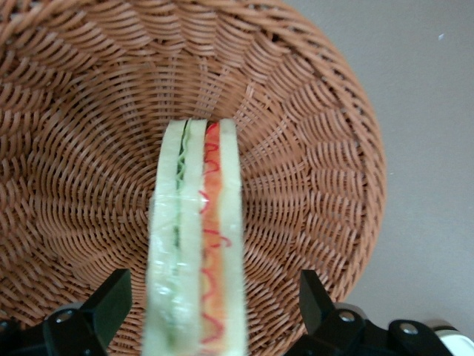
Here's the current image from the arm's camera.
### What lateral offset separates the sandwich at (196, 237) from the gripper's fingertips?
left by 1.1 cm

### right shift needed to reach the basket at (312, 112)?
yes

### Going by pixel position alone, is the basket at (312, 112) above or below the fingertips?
above

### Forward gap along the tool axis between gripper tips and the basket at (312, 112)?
4.7 cm

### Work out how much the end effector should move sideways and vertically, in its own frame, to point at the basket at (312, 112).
right by 6.2 cm, up by 9.3 cm

